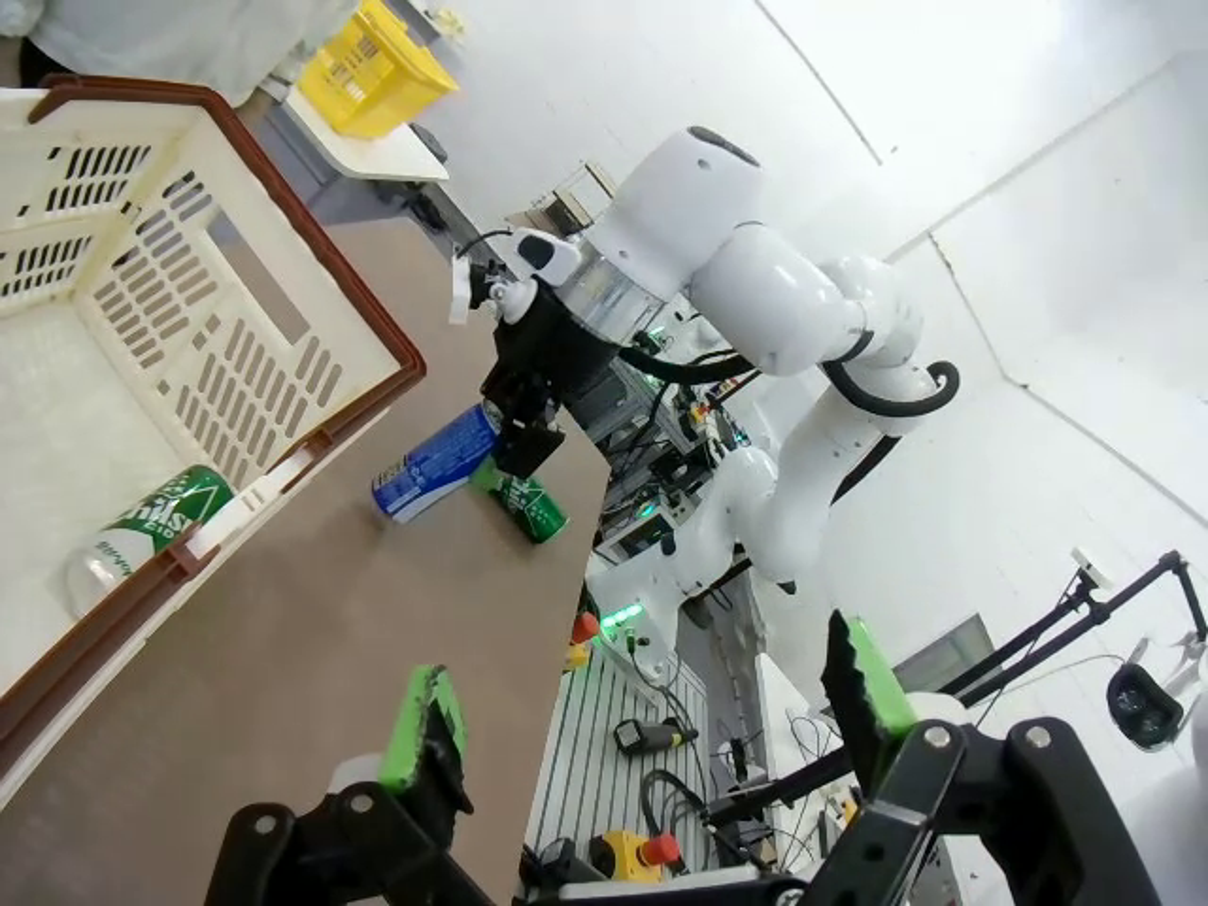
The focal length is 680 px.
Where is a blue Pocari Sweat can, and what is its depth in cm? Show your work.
Location: (438, 467)
Opposite edges: (424, 440), (457, 486)
Apparent span = √((457 - 424)² + (486 - 440)²) = 57 px
Actual span ≈ 5.0 cm
Distance = focal length · actual span / apparent span = 680 · 5.0 / 57 = 59.6 cm
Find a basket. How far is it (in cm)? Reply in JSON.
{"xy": [144, 363], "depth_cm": 42.0}
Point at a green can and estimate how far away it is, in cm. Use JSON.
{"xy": [525, 501], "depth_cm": 82.7}
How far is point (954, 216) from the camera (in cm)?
389.1
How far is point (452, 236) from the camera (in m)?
4.353
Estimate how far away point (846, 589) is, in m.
4.114
